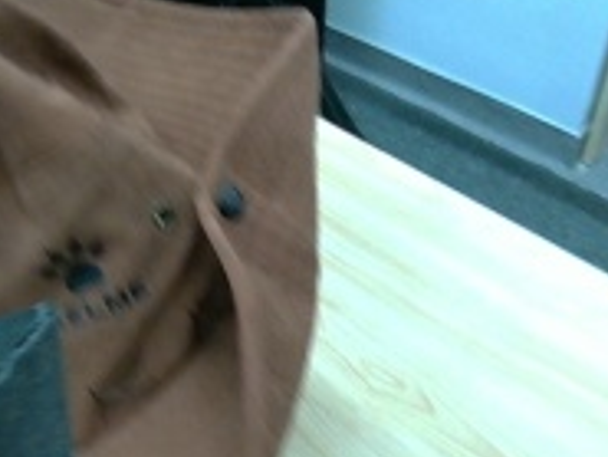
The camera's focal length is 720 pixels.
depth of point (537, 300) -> about 0.51 meters
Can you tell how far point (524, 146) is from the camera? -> about 1.82 meters
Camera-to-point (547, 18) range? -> about 1.62 meters
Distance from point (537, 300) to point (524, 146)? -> about 1.39 meters
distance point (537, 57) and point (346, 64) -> about 0.59 meters
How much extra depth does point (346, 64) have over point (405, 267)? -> about 1.57 meters
